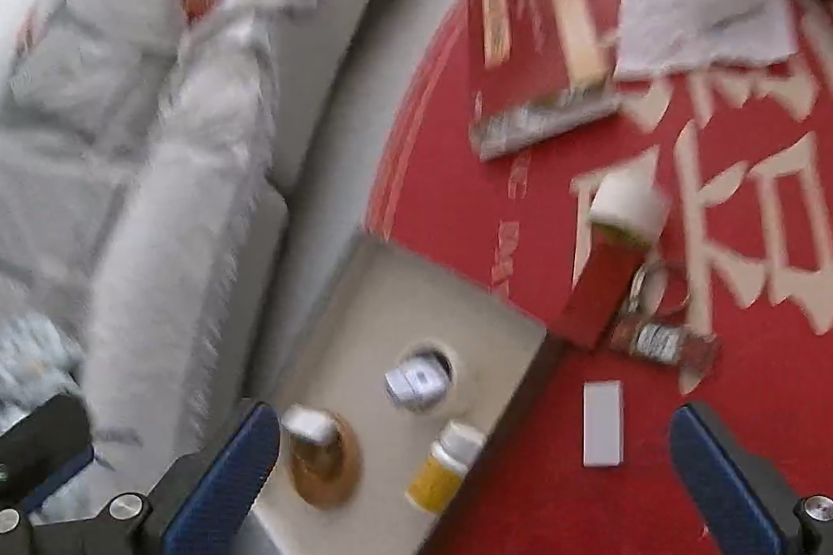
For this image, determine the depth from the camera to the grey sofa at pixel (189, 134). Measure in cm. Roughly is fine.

About 88 cm.

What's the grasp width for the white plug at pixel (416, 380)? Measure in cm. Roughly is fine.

About 5 cm.

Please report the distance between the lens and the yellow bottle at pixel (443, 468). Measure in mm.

About 286 mm.

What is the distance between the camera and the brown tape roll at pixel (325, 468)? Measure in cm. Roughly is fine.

About 36 cm.

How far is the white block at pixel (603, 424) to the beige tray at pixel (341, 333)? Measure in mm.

About 249 mm.

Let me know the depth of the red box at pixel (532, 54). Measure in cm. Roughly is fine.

About 39 cm.

